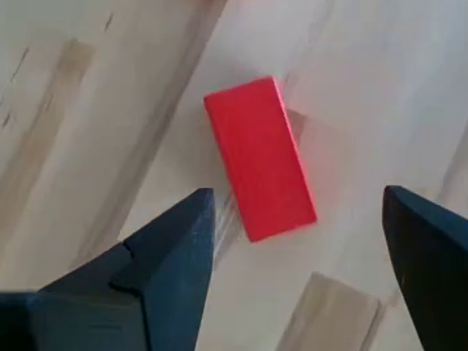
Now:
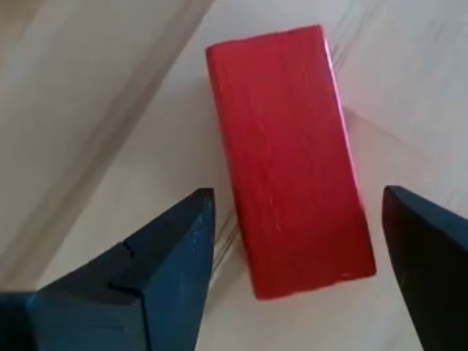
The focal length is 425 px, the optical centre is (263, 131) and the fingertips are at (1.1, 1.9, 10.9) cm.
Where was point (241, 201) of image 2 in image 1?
[236, 187]
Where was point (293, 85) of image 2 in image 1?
[260, 116]
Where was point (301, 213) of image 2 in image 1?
[270, 191]
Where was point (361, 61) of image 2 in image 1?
[308, 80]
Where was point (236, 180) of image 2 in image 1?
[231, 177]
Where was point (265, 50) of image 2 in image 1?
[240, 97]
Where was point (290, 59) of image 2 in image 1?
[256, 103]
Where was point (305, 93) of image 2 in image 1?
[267, 120]
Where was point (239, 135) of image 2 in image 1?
[230, 150]
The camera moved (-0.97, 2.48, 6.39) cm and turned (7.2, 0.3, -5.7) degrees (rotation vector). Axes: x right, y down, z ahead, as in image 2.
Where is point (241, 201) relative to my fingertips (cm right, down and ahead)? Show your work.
Match in image 1: (236, 187)
Lens distortion: small
Without the rotation = (236, 187) rotated by (-7.2, -0.3, 5.7) degrees = (225, 239)
Disparity in y = 239 − 201 = 38 px
Pixels from centre = 239 − 131 = 108 px
Depth = (focal length × move down − pixels from centre × move ahead) ÷ disparity = (425 × 2.48 − 108 × 6.39) ÷ 38 = (1054 − 690.12) ÷ 38 = 363.88 ÷ 38 = 9.6 cm
Right of the camera = (x − centre x) × depth ÷ focal length = (241 − 263) × 9.6 ÷ 425 = -0.5 cm
Down from the camera = (y − centre y) × depth ÷ focal length = (201 − 131) × 9.6 ÷ 425 = 1.6 cm
From the fingertips = (right, down, depth) − fingertips = (-0.5, 1.6, 9.6) − (1.1, 1.9, 10.9) = (-1.6, -0.3, -1.3) cm
Between the fingers? yes
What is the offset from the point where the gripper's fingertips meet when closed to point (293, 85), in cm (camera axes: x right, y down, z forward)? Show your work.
Match in image 1: (260, 116)
Lens distortion: small
Without the rotation = (260, 116) rotated by (-7.2, -0.3, 5.7) degrees = (257, 169)
Disparity in y = 169 − 85 = 84 px
Pixels from centre = 169 − 131 = 38 px
Depth = (focal length × move down − pixels from centre × move ahead) ÷ disparity = (425 × 2.48 − 38 × 6.39) ÷ 84 = (1054 − 242.82) ÷ 84 = 811.18 ÷ 84 = 9.7 cm
Right of the camera = (x − centre x) × depth ÷ focal length = (293 − 263) × 9.7 ÷ 425 = 0.7 cm
Down from the camera = (y − centre y) × depth ÷ focal length = (85 − 131) × 9.7 ÷ 425 = -1.0 cm
From the fingertips = (right, down, depth) − fingertips = (0.7, -1.0, 9.7) − (1.1, 1.9, 10.9) = (-0.4, -2.9, -1.2) cm
Between the fingers? no
